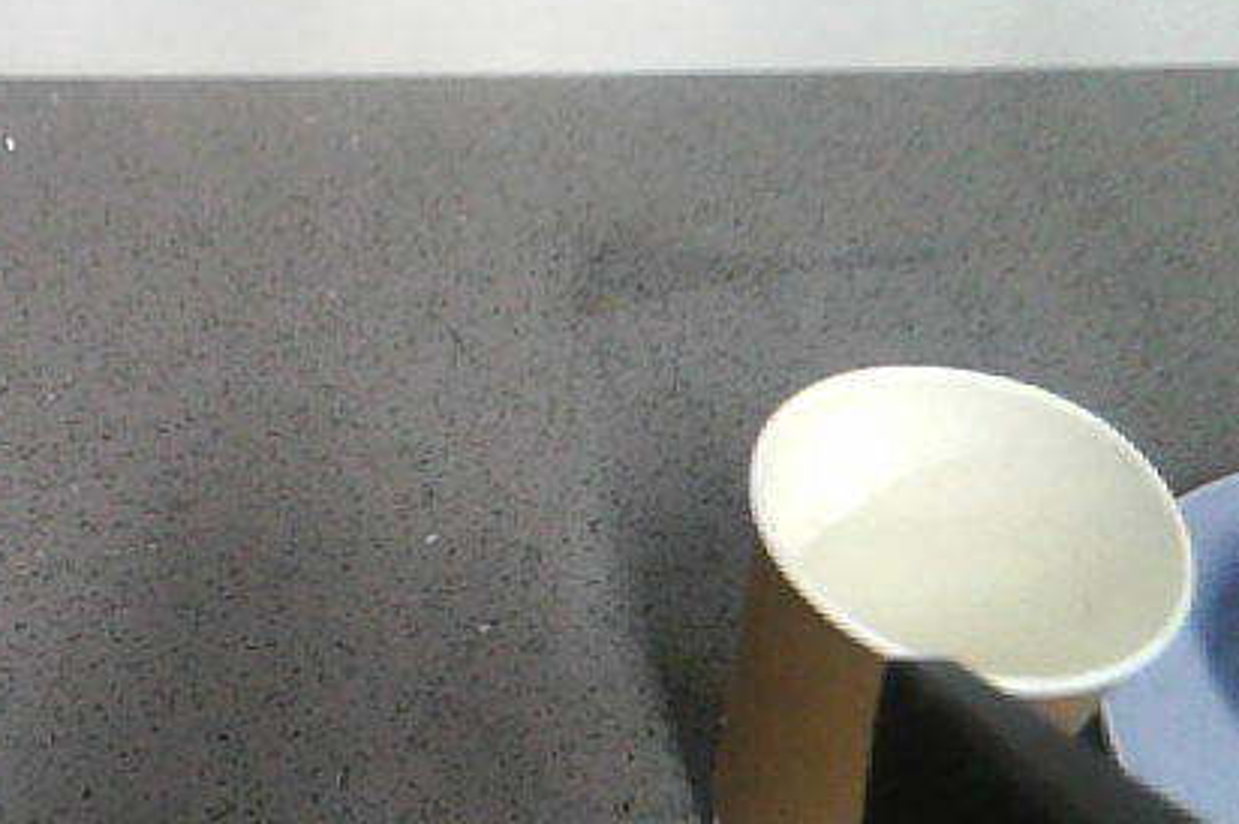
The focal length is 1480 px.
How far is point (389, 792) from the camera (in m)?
0.398
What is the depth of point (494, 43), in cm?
65.5
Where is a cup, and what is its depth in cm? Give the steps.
Position in the image: (960, 515)
Opposite edges: (712, 791), (1085, 411)
Size in pixels = √((1085 - 712)² + (791 - 411)²) = 532 px
Physical size ≈ 12.7 cm
Depth = focal length · physical size / size in pixels = 1480 · 12.7 / 532 = 35.3 cm
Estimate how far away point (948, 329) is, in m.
0.545
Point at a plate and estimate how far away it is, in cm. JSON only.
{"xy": [1213, 726], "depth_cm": 40.7}
